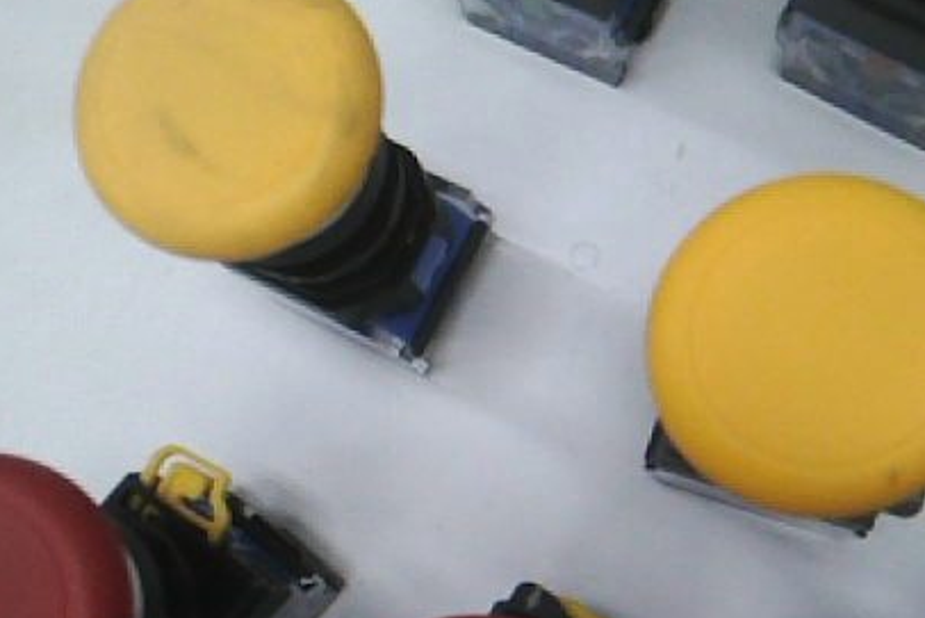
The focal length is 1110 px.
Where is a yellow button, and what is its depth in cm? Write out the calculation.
Location: (825, 345)
Opposite edges: (825, 176), (825, 516)
Size in pixels = 516 - 176 = 340 px
Real size: about 3.7 cm
Depth = focal length * real size / size in pixels = 1110 * 3.7 / 340 = 12.1 cm
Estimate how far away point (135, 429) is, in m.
0.208
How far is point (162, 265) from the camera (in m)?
0.212
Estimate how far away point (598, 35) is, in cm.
18.9
